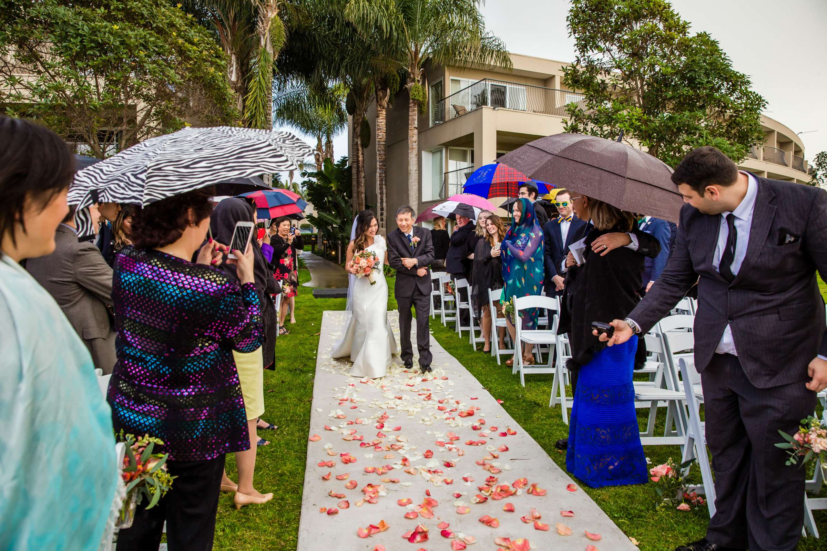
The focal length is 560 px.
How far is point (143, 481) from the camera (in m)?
2.020
